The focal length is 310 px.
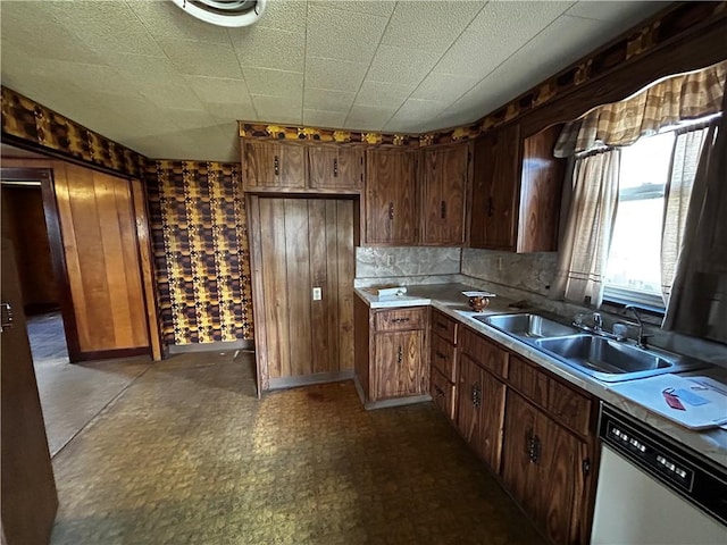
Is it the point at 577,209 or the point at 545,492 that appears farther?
the point at 577,209

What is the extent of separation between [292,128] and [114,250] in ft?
8.92

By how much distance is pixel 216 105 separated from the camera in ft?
6.80

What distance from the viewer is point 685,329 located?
1.36 metres

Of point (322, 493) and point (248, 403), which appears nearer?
point (322, 493)

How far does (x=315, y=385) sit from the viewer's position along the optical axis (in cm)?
312

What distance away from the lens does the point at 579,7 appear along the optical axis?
118 centimetres

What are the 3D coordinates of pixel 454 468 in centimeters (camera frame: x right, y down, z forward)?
(60, 129, 201)

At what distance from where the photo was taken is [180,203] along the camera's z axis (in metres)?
3.73

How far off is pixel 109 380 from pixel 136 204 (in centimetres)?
193

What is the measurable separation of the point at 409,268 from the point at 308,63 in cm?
203

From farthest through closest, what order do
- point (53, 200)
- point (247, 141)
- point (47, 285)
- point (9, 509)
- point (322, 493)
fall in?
point (47, 285), point (53, 200), point (247, 141), point (322, 493), point (9, 509)

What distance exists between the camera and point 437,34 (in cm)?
134

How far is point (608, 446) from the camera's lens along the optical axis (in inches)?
45.6

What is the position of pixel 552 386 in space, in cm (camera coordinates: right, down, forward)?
(87, 52, 140)

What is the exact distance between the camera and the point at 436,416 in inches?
101

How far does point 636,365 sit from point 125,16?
8.96 feet

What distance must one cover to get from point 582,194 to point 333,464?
2363 mm

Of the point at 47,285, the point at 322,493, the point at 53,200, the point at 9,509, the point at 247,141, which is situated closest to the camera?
the point at 9,509

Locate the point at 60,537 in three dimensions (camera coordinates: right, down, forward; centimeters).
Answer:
(-155, 136, 157)

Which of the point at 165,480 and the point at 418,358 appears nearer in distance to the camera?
the point at 165,480

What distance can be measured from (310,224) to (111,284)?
103 inches

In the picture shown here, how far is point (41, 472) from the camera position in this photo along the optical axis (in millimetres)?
1553
